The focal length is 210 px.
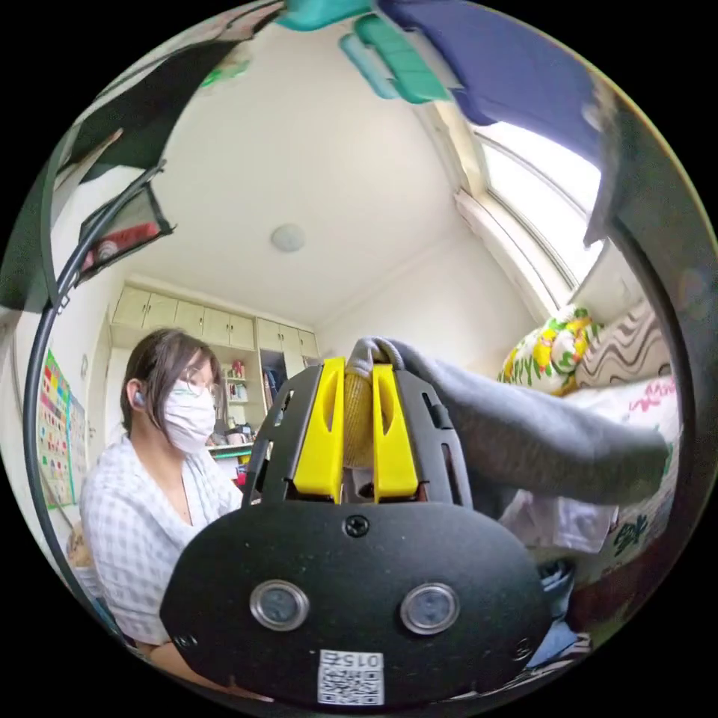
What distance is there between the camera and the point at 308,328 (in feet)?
15.022

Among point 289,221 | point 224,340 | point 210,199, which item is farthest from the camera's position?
point 224,340

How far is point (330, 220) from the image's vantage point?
2.361 m

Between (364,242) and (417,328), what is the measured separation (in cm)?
160.6

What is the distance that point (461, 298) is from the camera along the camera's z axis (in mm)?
2959

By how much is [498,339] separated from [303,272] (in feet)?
10.332

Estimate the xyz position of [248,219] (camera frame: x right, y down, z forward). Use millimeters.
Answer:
(-1372, -1771, 2011)

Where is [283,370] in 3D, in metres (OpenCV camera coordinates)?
(-1.430, 0.133, 3.782)

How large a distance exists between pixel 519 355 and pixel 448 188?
7.847ft

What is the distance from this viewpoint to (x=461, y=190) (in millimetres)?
2002

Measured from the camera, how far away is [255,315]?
357.8 cm

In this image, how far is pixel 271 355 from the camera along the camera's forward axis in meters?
3.692

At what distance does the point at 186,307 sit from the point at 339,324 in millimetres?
2909

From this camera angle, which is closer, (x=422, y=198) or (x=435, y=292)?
(x=422, y=198)

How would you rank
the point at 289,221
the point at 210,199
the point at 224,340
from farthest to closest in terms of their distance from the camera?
the point at 224,340, the point at 289,221, the point at 210,199

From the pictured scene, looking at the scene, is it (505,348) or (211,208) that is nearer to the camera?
(211,208)

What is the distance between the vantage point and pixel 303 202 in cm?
202.9

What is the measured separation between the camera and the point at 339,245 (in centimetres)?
280.2

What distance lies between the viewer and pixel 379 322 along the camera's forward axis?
3.794 meters

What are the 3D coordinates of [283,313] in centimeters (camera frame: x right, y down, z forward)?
(-152.7, -99.6, 397.4)

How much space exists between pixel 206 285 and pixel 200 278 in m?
0.168

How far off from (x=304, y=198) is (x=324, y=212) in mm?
332

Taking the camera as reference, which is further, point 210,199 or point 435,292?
point 435,292
